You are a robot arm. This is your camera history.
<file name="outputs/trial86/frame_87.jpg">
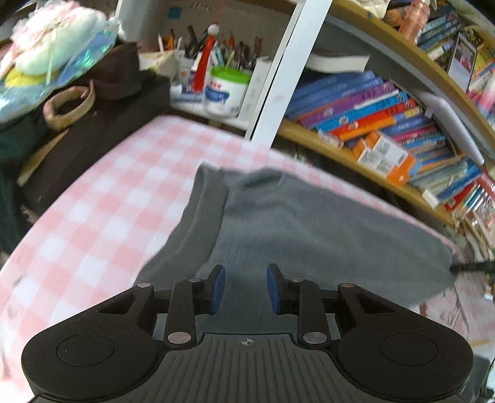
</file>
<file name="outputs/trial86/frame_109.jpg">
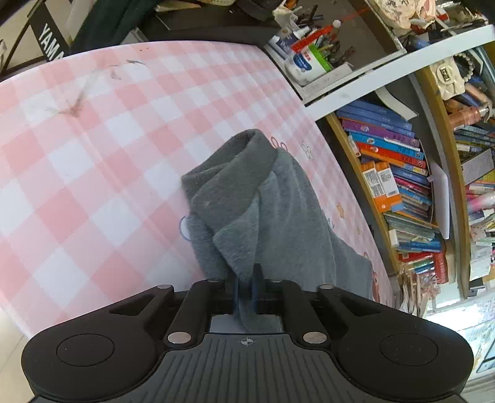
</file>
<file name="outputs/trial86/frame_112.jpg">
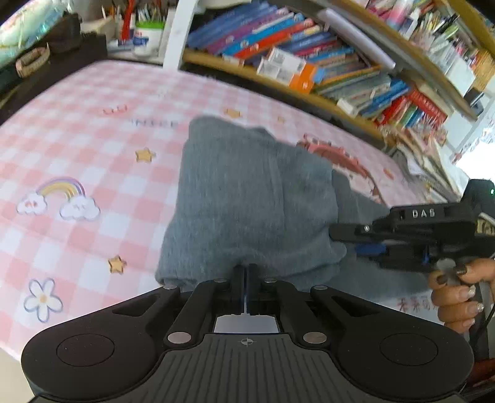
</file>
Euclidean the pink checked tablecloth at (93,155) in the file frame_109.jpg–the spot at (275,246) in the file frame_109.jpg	14.3 centimetres
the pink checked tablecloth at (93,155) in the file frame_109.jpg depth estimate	12.6 centimetres
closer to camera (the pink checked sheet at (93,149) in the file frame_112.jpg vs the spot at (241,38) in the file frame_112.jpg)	the pink checked sheet at (93,149) in the file frame_112.jpg
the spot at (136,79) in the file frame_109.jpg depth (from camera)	16.6 centimetres
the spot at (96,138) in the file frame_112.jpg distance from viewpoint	24.3 centimetres
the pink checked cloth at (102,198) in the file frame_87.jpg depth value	22.1 centimetres
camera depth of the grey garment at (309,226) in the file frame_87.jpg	28.1 centimetres
